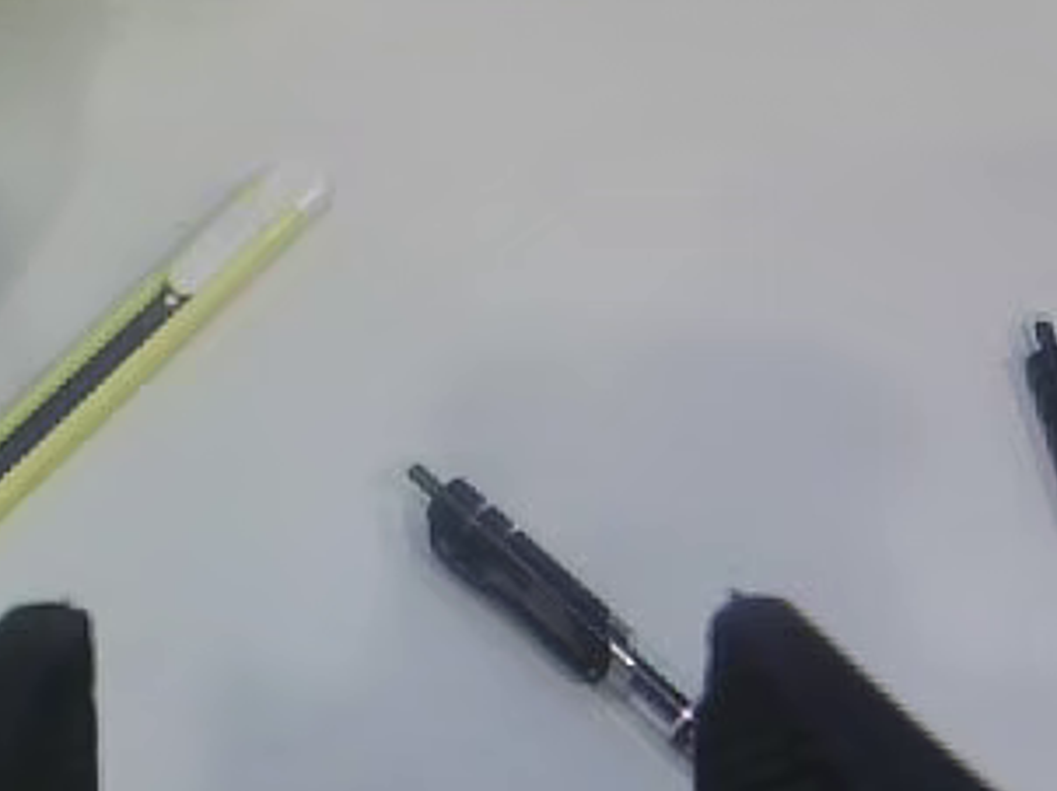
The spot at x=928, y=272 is 0.000 m above the table.
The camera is 0.330 m above the table.
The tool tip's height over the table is 0.214 m.
